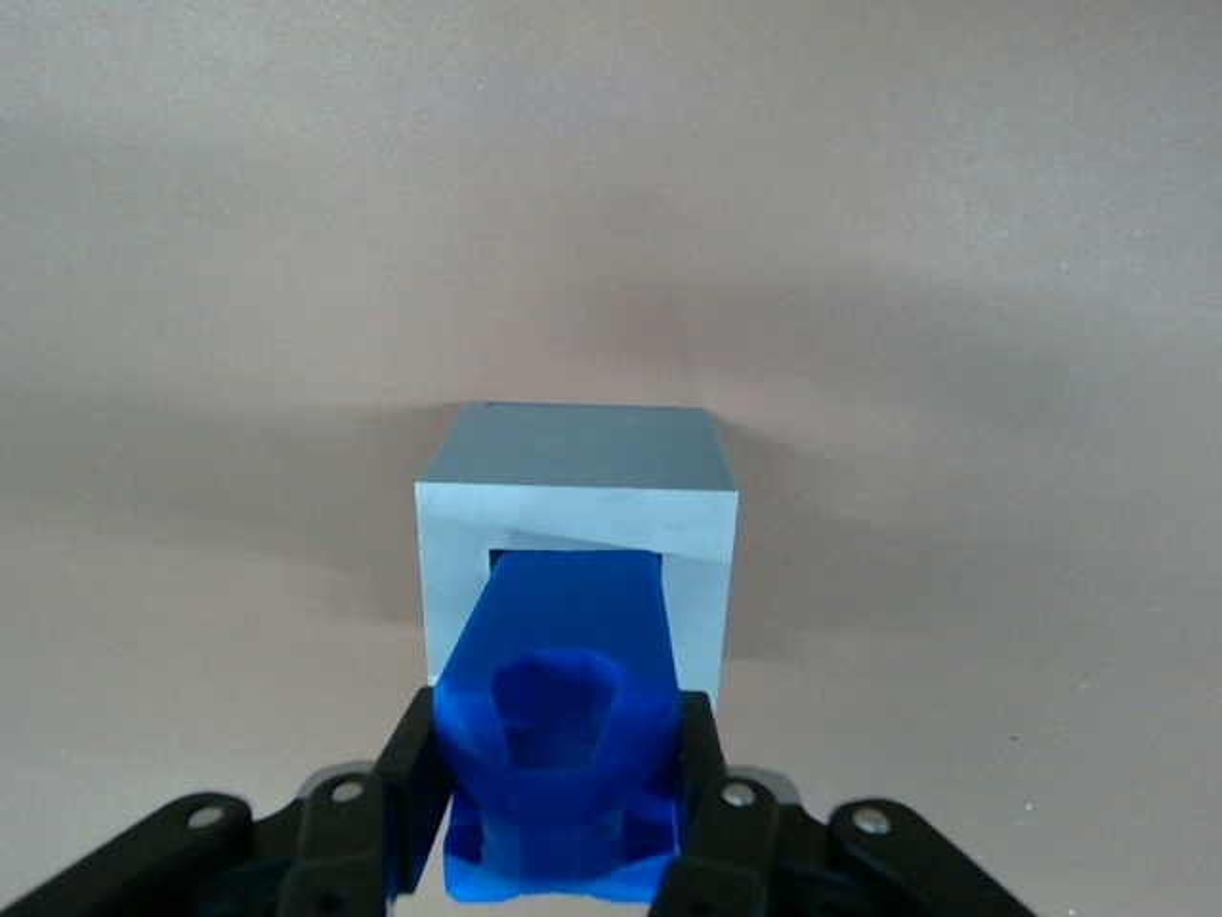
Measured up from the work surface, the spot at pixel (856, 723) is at 0.0 cm.
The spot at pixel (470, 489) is 7.9 cm above the work surface.
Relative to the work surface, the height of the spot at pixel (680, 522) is 7.9 cm.
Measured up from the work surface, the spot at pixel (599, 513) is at 7.9 cm.
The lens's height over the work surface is 26.5 cm.
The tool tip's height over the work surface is 13.9 cm.
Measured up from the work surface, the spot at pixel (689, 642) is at 7.8 cm.
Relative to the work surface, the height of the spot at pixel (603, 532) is 7.9 cm.
